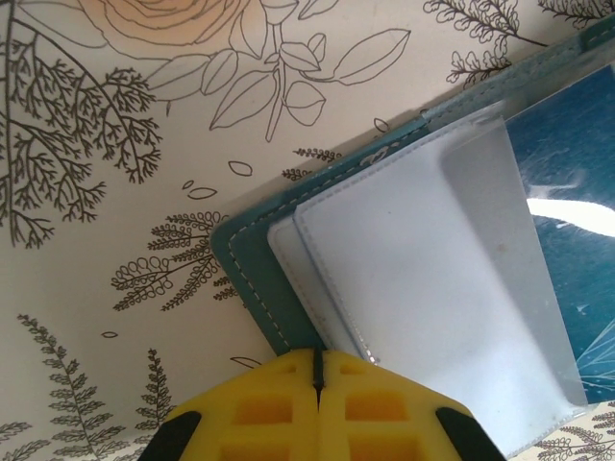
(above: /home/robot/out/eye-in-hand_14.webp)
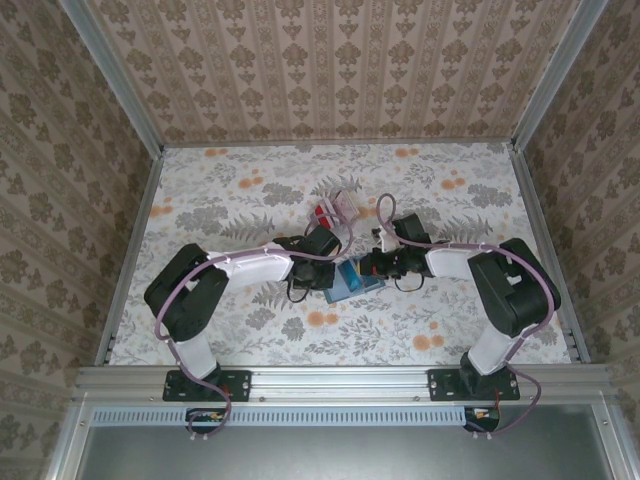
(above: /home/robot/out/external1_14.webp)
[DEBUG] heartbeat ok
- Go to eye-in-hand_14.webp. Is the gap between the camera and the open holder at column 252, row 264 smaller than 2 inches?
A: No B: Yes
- A
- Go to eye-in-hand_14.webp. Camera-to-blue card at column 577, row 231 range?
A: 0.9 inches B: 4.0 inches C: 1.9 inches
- B
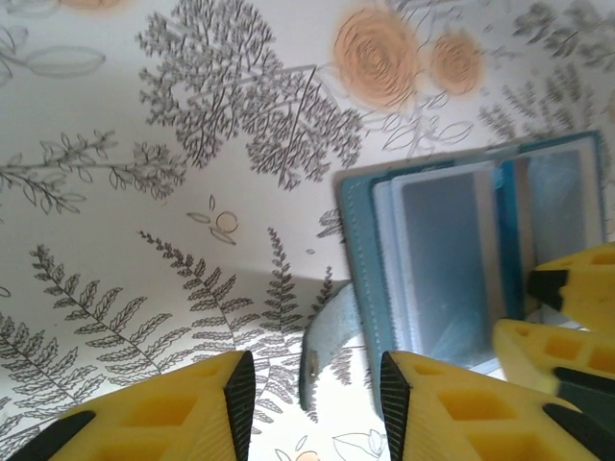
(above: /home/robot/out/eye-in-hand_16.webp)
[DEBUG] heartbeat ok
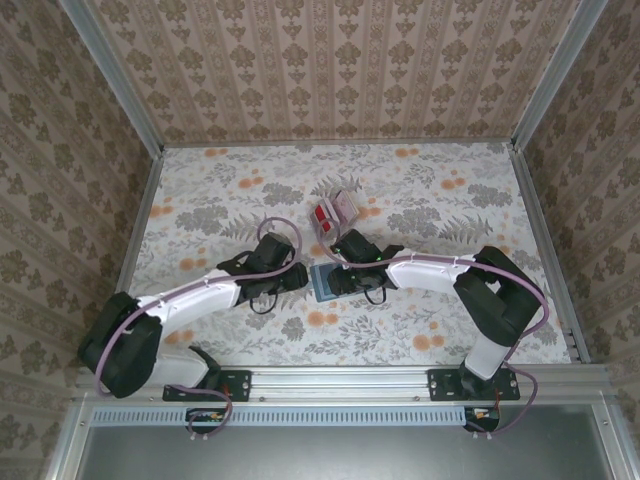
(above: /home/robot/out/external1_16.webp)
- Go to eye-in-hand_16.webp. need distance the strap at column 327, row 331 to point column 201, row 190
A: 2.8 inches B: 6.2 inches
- A
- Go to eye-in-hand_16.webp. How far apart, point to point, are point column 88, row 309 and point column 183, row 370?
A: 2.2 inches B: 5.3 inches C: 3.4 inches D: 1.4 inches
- A
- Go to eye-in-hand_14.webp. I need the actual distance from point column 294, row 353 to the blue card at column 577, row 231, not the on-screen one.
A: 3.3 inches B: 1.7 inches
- A
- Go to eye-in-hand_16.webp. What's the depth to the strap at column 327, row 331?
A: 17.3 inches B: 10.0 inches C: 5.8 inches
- C
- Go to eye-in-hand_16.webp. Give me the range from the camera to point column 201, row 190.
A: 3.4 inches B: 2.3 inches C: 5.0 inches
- C
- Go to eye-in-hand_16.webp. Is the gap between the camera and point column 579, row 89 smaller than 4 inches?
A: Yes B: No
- B
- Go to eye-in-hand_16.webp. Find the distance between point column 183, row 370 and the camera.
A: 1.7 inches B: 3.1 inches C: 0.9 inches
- B
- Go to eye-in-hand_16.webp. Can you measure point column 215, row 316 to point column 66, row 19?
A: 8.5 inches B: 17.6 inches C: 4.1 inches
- C
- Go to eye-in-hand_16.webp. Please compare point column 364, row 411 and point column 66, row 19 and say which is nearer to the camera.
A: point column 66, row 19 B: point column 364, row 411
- A
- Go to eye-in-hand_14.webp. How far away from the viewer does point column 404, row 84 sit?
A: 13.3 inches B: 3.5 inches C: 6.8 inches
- B
